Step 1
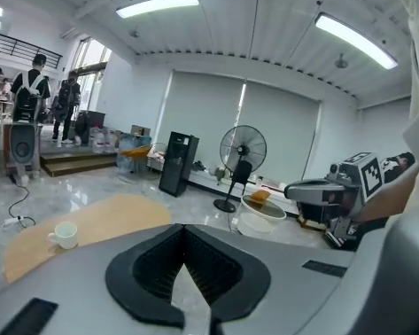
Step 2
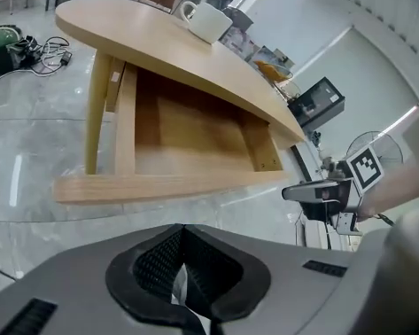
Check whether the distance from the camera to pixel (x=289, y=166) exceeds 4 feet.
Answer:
Yes
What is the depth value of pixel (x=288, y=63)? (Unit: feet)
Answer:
7.1 feet
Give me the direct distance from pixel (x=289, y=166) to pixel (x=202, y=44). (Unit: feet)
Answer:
6.7 feet
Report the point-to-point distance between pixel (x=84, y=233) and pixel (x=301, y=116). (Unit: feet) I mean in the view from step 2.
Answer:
7.6 feet
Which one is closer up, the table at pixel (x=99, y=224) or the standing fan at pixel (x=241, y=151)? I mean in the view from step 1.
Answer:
The table
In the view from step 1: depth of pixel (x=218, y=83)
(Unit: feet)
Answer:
9.2 feet
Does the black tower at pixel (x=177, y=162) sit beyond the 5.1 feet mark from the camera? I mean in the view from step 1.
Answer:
Yes
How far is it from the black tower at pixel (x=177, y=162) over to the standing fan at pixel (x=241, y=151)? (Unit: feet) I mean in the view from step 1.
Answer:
3.6 feet
